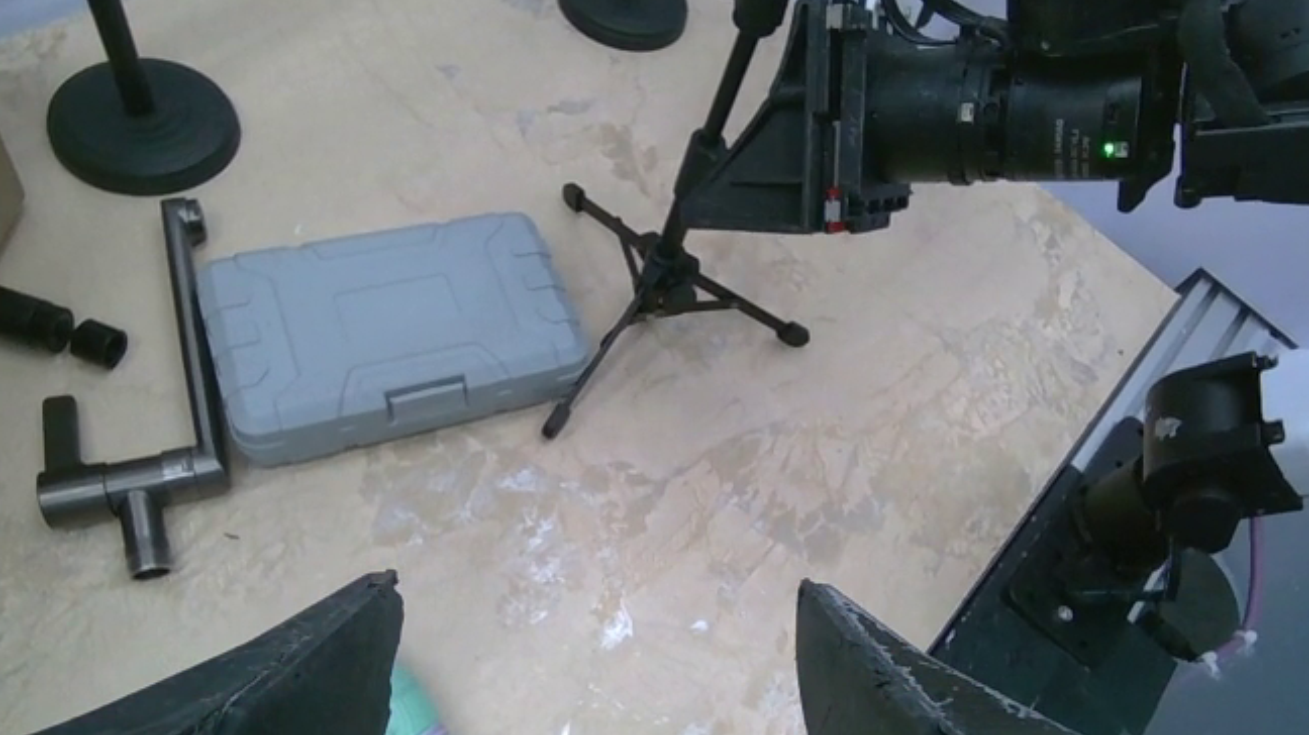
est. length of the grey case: 19.3 centimetres.
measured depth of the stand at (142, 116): 54.1 centimetres.
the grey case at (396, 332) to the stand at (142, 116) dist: 24.1 centimetres.
